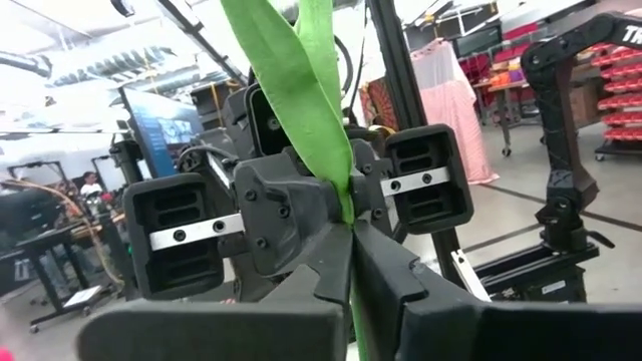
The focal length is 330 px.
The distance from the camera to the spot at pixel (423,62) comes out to 3.75 meters.
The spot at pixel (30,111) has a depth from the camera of 4.44 meters.
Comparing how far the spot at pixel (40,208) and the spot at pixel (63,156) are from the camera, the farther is the spot at pixel (63,156).
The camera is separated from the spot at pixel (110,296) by 3.75 meters.
